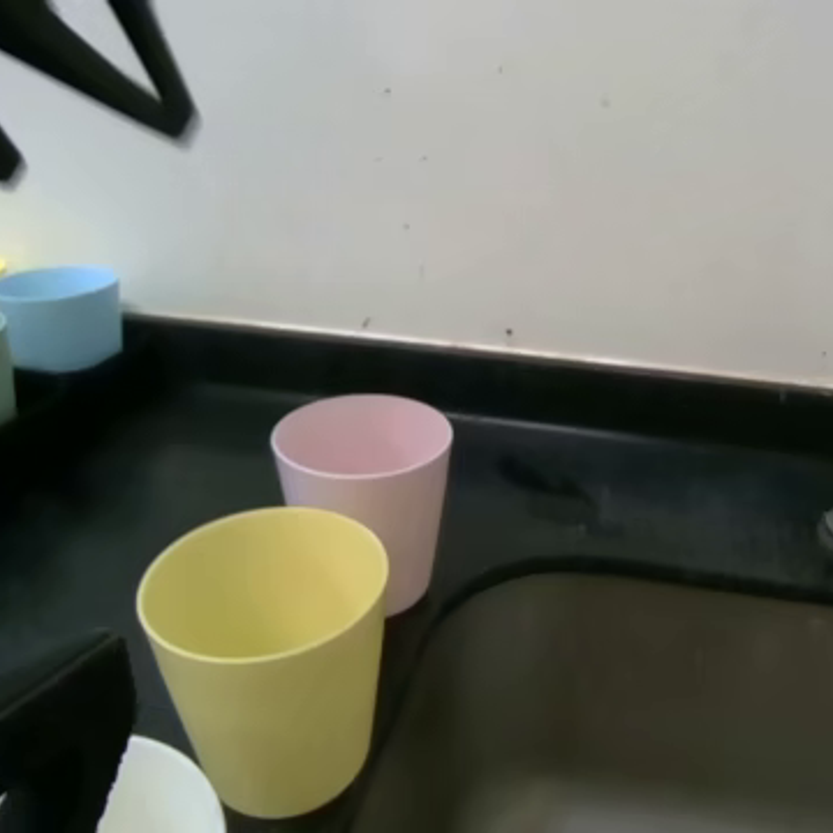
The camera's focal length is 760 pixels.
[request] how much do we translate the arm in the plane at right angles to the fingers to target the slightly white cup located at <160, 801>
Reply in plain English.
[reply] Move 0.115 meters left and 0.157 meters down.
[request] How much farther forward along the approach axis is the yellow cup located at <262, 588> than the fingertips? Reply in plain English.
[reply] Estimated 0.138 meters.
[request] Test item: indicate whether the pink cup located at <359, 447> is located left or right of the gripper. Reply in plain English.
[reply] The answer is left.
